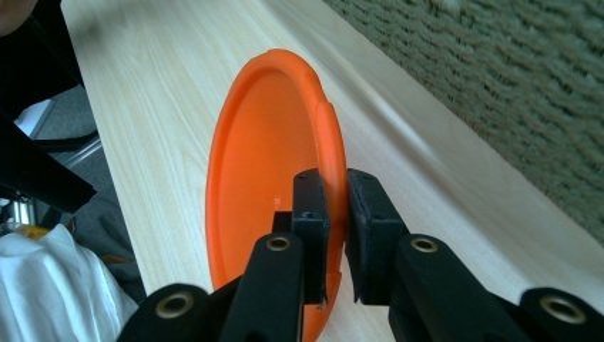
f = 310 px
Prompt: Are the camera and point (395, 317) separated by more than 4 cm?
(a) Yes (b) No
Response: (a)

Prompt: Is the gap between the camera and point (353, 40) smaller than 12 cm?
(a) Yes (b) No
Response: (b)

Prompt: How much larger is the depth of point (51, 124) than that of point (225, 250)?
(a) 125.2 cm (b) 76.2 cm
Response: (a)

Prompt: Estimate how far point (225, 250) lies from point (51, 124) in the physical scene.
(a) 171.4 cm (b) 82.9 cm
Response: (a)

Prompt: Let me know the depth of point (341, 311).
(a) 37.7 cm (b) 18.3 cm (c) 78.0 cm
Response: (b)

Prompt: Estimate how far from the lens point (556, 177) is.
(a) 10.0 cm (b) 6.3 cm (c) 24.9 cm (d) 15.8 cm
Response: (d)

